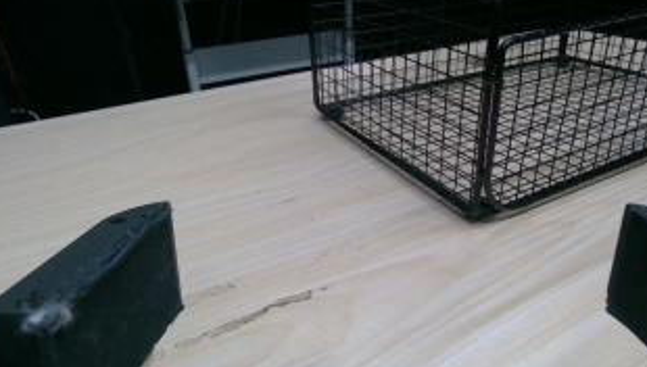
Between pixel (172, 186) and the thin scratch at (247, 317), the greater distance from the camera belongs to pixel (172, 186).
The camera is separated from pixel (616, 165) by 282 millimeters.
The distance from the camera to pixel (124, 78) minus the distance to pixel (408, 144) comes out to 1376 millimeters.
A straight line from the thin scratch at (247, 317) to pixel (408, 144) would be 175 millimeters long.
The real-world distance between pixel (124, 78) and pixel (397, 186) is approximately 1649 millimeters.
